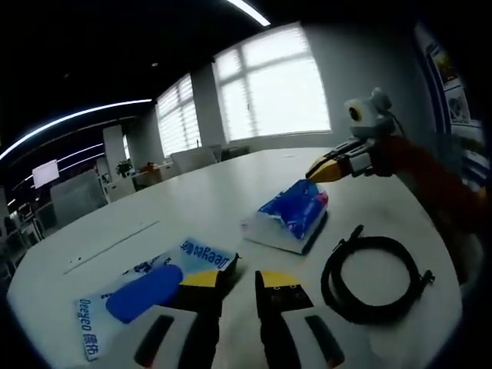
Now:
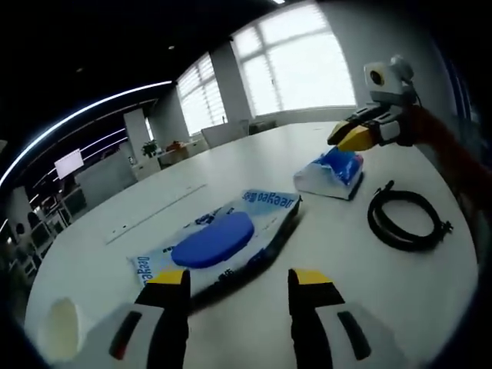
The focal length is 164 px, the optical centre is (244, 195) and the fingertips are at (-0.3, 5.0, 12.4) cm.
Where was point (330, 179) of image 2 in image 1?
[279, 230]
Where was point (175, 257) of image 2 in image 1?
[109, 308]
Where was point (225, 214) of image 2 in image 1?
[162, 265]
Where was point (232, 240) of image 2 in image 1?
[160, 298]
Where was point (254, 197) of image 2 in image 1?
[191, 249]
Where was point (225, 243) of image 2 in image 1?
[153, 300]
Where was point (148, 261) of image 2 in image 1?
[89, 305]
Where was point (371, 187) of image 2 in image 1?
[335, 234]
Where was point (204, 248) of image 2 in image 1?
[135, 303]
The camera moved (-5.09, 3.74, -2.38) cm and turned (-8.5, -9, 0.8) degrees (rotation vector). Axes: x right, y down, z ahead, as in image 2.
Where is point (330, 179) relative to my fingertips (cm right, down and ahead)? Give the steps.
Match in image 1: (279, 230)
Lens distortion: too large to triangulate
Depth by eye ≈ 21.5 cm
Right of the camera ≈ 12.5 cm
Down from the camera ≈ -2.3 cm
Offset = (right, down, depth) - fingertips = (12.5, -2.3, 21.5) - (-0.3, 5.0, 12.4) = (12.8, -7.3, 9.1) cm
If I closed now, would that point be between the fingertips? no
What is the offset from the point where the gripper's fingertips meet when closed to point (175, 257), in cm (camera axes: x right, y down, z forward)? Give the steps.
Match in image 1: (109, 308)
Lens distortion: too large to triangulate
Depth by eye ≈ 15.9 cm
Right of the camera ≈ -7.6 cm
Down from the camera ≈ 6.9 cm
Offset = (right, down, depth) - fingertips = (-7.6, 6.9, 15.9) - (-0.3, 5.0, 12.4) = (-7.3, 1.9, 3.5) cm
If I closed now, would that point be between the fingertips? no
